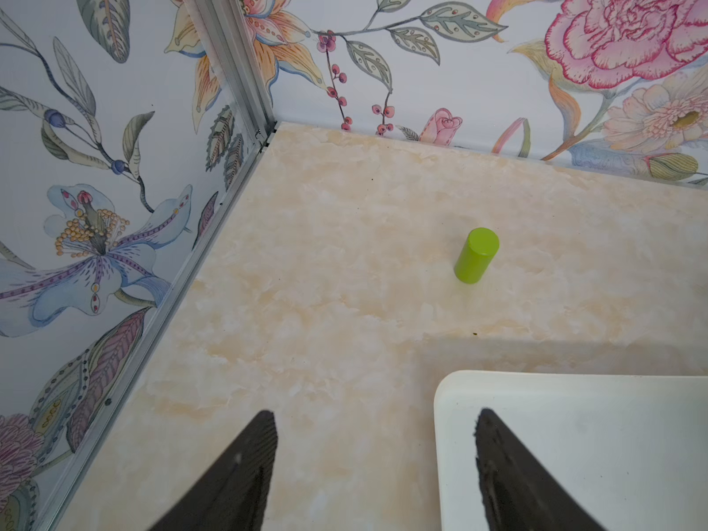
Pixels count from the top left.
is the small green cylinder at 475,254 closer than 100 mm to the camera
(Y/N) N
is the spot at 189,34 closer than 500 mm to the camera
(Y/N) Y
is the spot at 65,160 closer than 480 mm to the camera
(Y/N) Y
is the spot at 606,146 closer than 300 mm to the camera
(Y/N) N
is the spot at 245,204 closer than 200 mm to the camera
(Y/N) N
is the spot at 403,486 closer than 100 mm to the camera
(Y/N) N
